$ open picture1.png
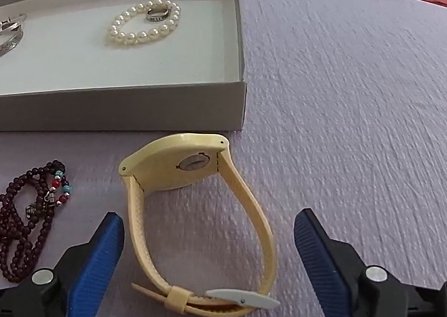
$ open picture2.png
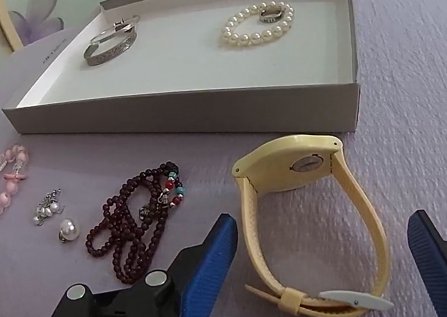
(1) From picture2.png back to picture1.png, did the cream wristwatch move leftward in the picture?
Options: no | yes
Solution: yes
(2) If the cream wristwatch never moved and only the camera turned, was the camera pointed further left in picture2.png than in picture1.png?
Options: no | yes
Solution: yes
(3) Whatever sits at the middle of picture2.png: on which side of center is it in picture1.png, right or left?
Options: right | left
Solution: left
